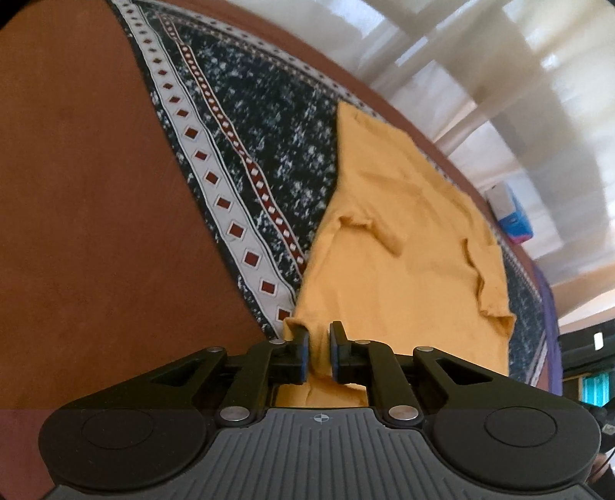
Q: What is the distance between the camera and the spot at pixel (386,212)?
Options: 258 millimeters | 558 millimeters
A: 258 millimeters
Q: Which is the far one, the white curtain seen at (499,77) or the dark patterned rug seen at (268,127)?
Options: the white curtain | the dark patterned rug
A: the white curtain
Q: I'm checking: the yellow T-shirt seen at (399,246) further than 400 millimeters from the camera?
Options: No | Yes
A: No
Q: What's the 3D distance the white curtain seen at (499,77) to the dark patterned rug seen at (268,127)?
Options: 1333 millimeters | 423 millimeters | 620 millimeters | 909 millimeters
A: 423 millimeters
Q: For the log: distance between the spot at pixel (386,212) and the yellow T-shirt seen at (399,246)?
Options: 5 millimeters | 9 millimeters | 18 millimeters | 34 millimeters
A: 34 millimeters
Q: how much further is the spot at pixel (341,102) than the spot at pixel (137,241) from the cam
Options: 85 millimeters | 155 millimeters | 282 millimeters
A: 155 millimeters
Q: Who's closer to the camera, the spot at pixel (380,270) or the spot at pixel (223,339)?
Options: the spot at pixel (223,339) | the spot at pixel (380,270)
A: the spot at pixel (223,339)
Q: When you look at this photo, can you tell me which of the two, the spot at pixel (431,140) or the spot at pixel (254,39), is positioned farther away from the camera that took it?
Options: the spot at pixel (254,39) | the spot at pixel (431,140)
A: the spot at pixel (431,140)
